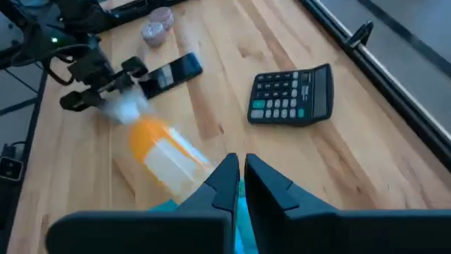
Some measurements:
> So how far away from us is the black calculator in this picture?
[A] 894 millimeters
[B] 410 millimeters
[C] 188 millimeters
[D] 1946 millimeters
[B]
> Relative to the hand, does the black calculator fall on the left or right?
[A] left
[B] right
[B]
